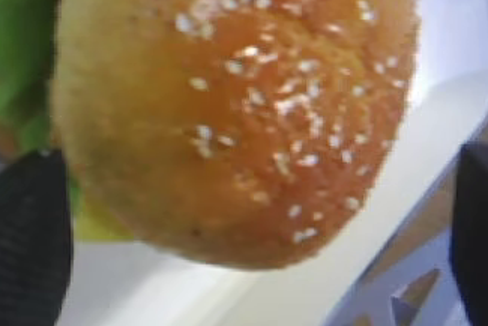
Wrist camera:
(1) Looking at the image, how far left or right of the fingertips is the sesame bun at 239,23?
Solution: 0.3 cm left
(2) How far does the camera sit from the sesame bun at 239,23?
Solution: 11.4 cm
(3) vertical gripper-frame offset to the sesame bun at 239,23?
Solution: 3.4 cm up
